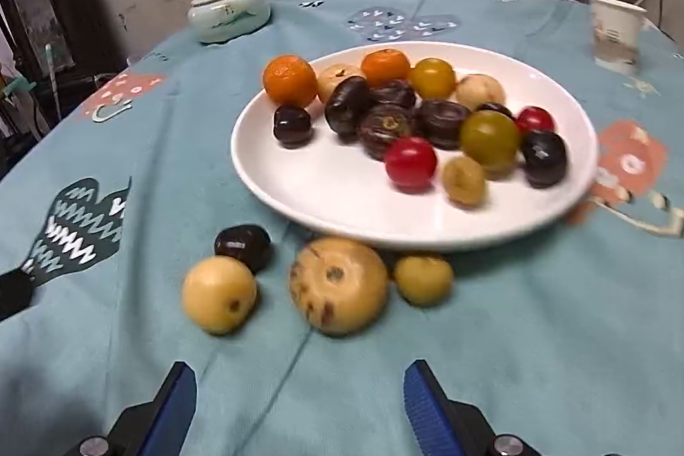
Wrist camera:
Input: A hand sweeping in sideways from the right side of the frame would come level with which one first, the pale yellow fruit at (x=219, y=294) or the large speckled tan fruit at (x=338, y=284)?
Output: The large speckled tan fruit.
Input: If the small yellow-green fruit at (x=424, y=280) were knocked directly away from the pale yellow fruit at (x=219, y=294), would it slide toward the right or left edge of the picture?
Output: Right.
